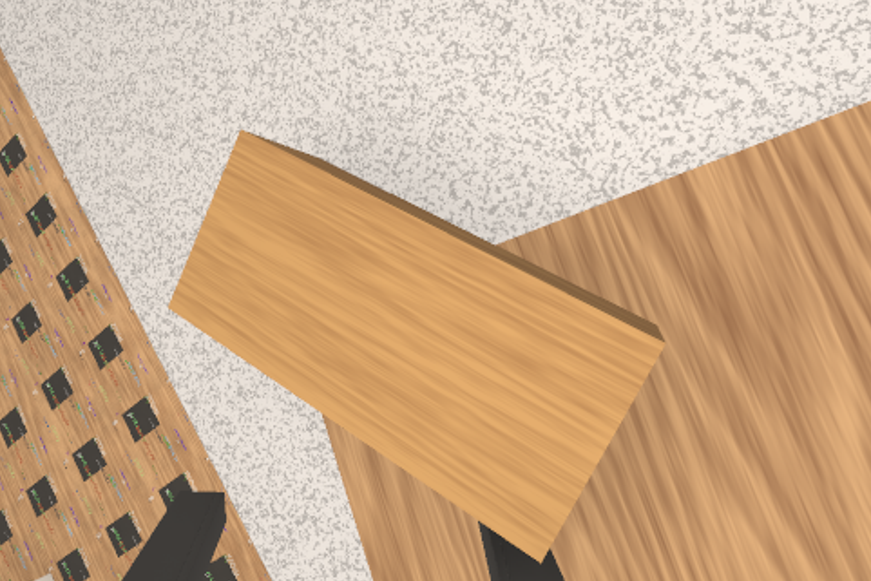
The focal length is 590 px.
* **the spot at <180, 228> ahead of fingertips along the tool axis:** 7.6 centimeters
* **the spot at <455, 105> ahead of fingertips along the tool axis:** 4.7 centimeters
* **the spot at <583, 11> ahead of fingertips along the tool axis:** 4.0 centimeters
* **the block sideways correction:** right by 1.5 centimeters
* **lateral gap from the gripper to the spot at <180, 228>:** left by 6.5 centimeters
